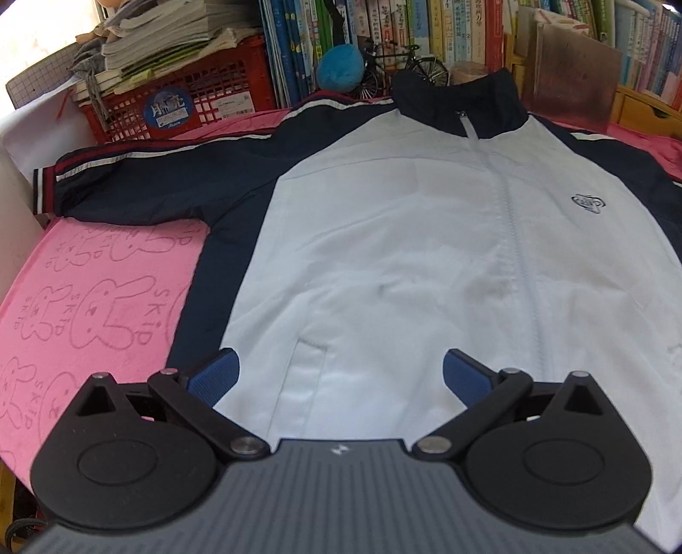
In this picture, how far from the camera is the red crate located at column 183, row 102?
40.9 cm

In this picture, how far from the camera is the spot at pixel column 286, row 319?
18.7 cm

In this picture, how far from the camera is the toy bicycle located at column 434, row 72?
40.6 cm

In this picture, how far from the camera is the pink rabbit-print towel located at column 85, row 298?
24.0 cm

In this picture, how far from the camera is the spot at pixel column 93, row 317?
22.3 cm

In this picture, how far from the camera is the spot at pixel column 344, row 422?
14.2 cm

